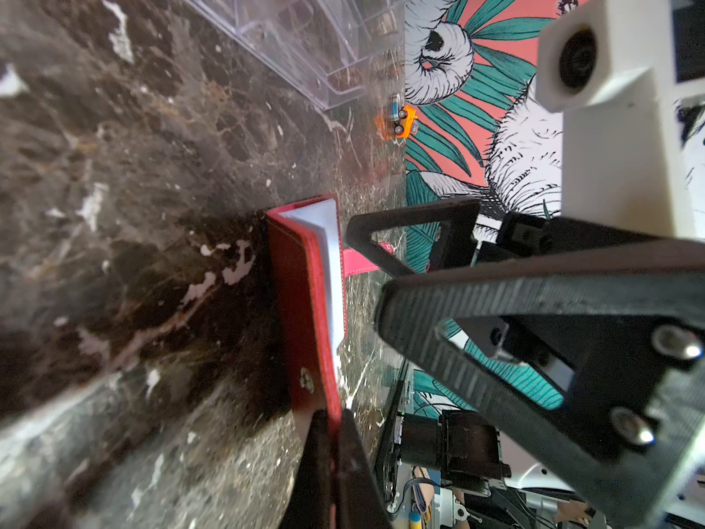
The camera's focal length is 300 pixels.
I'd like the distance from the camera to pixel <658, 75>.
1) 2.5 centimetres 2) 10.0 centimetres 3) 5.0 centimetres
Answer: 2
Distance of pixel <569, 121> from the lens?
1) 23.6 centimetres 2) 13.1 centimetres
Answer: 2
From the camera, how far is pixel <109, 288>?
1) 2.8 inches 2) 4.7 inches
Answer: 1
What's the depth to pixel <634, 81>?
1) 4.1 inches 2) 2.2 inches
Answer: 1
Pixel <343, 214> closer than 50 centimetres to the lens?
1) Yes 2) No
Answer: 1
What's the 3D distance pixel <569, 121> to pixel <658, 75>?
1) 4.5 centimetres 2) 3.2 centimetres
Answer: 2
